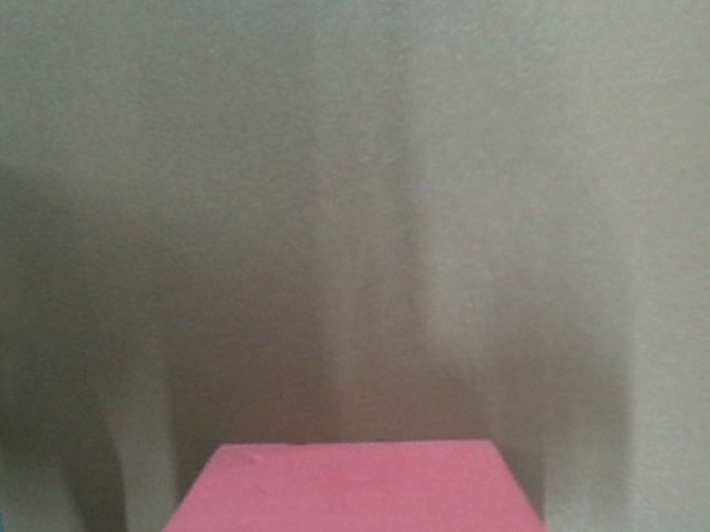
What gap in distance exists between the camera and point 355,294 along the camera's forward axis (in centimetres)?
15.5

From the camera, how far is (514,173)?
153mm

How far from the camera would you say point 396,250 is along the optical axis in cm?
15.4

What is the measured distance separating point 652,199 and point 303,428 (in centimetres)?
8.8

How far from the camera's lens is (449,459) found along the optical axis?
144mm

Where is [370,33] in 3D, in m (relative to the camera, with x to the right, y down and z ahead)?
(0.003, -0.047, 0.152)

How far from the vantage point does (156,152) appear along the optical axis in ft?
0.506

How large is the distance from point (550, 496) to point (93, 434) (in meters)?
0.101

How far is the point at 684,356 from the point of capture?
154 millimetres

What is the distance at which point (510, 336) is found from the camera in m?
0.155

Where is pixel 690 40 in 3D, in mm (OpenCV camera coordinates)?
(68, -46, 151)

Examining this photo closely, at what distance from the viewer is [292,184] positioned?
0.505 feet

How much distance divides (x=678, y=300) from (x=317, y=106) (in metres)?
0.086

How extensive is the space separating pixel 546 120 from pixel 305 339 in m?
0.068

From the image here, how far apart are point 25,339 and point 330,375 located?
0.214 ft

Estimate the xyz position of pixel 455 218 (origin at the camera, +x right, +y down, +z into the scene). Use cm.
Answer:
(2.1, -1.0, 15.4)

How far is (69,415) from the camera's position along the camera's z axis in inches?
6.21

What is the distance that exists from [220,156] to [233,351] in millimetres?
41
